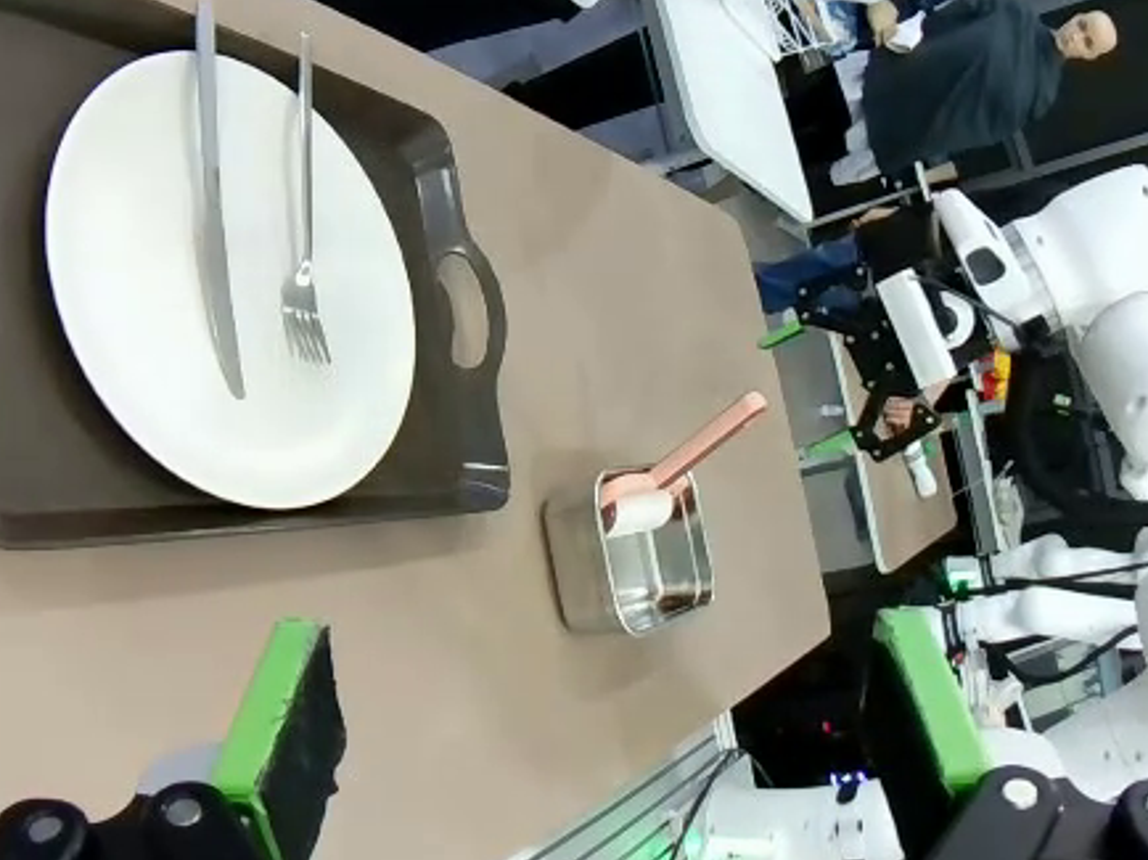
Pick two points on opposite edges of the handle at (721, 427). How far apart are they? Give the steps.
True size ≈ 10.8 cm
Opposite edges: (652, 483), (759, 397)
Apparent size = sqrt((759 - 652)^2 + (483 - 397)^2) = 137 px
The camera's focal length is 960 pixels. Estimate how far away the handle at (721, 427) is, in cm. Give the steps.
Depth = focal length * true size / apparent size = 960 * 10.8 / 137 = 75.7 cm
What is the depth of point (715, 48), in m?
1.547
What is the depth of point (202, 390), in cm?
45.3
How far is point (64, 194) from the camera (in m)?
0.393
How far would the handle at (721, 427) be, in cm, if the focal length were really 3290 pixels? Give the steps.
Depth = focal length * true size / apparent size = 3290 * 10.8 / 137 = 259.4 cm
